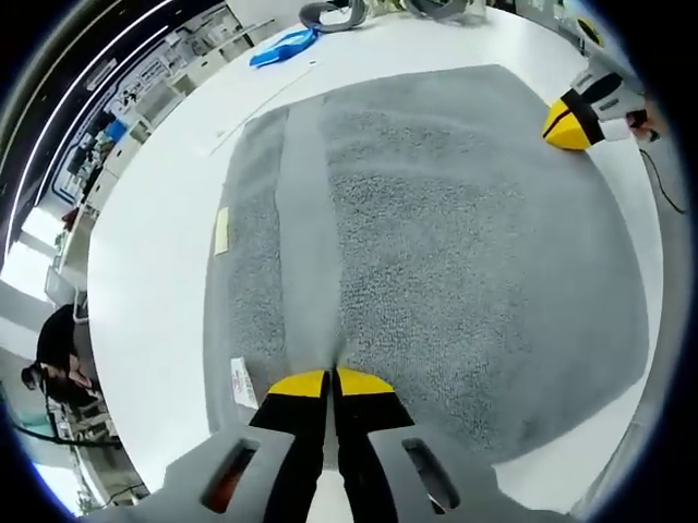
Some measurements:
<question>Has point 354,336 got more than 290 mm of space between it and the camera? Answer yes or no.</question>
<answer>No.</answer>
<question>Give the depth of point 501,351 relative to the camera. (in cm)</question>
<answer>9.7 cm, roughly.</answer>
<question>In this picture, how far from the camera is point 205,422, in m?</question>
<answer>Somewhere near 0.132 m.</answer>
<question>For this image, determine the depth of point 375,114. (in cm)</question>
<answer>The depth is 17.5 cm.</answer>
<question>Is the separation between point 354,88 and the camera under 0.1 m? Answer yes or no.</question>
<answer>No.</answer>
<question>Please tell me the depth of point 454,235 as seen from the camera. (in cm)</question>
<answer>I'd estimate 12.5 cm.</answer>
